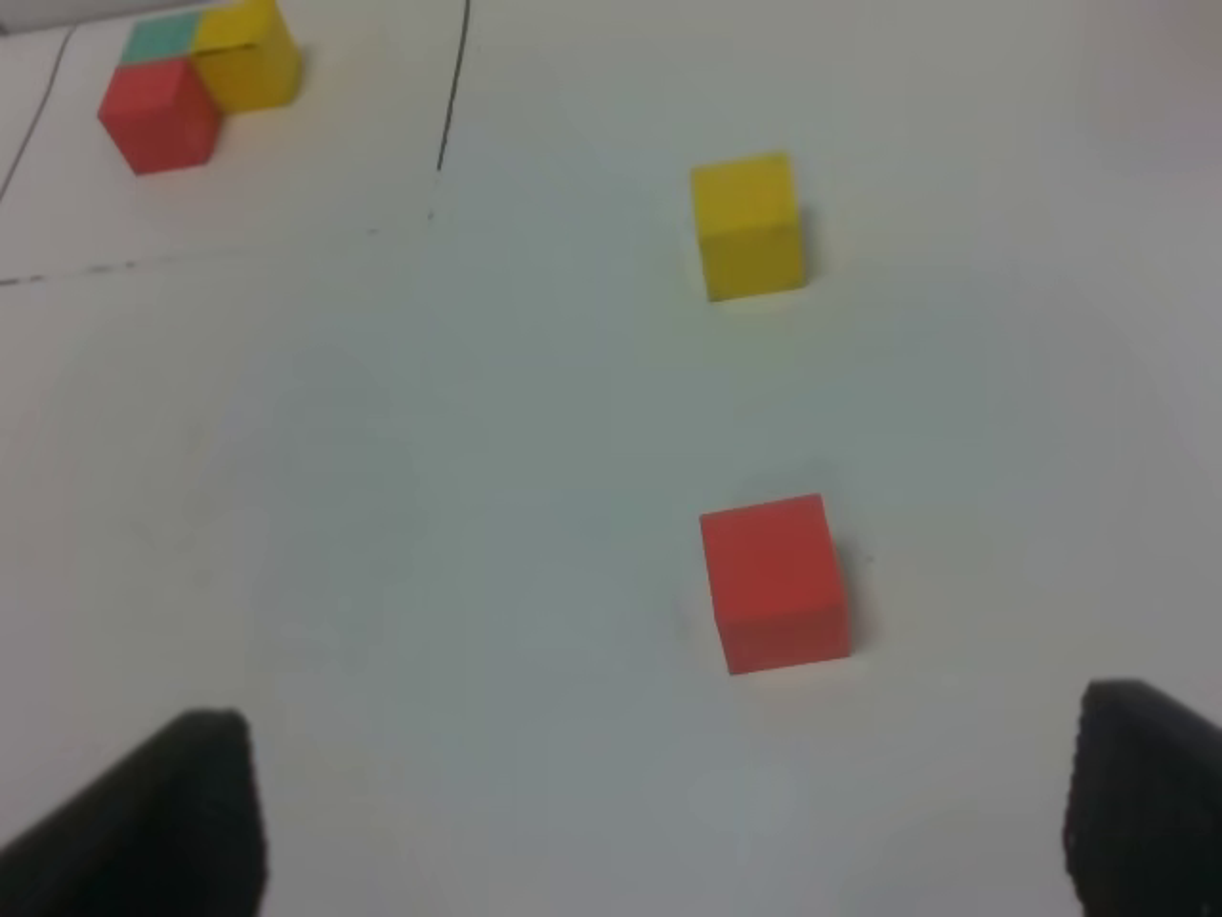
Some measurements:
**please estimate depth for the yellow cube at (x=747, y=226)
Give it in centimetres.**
45.5

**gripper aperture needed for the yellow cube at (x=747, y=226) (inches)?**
1.5

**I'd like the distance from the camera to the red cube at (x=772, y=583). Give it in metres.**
0.365

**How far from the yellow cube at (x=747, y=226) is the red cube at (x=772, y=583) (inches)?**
6.2

